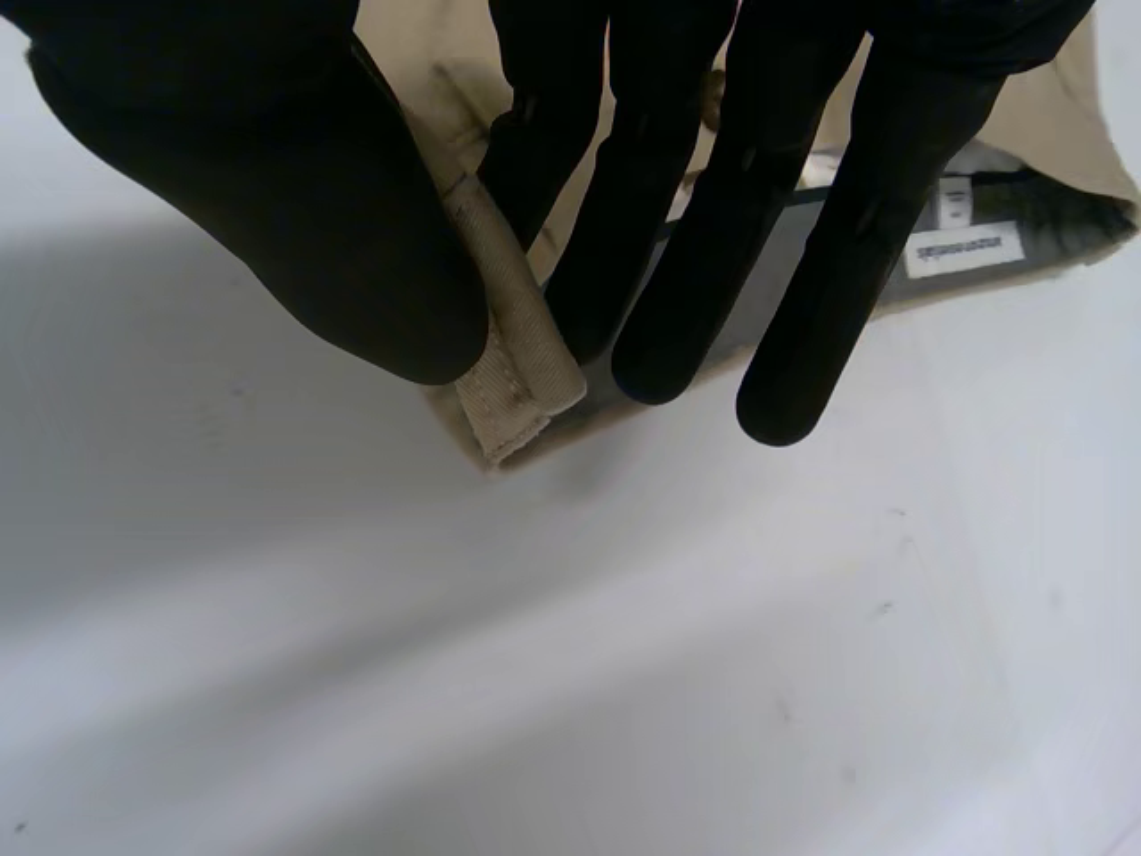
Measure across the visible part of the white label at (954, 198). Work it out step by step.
Real span ≈ 2.1 cm
Edges: (954, 177), (954, 227)
Span in pixels = 227 − 177 = 50 px
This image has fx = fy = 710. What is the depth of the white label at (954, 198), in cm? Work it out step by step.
Depth = focal length × real span ÷ span in pixels = 710 × 2.1 ÷ 50 = 29.8 cm
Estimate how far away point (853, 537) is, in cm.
24.0
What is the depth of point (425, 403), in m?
0.185
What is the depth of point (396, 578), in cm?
17.7
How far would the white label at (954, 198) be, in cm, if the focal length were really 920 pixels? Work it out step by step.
Depth = focal length × real span ÷ span in pixels = 920 × 2.1 ÷ 50 = 38.6 cm
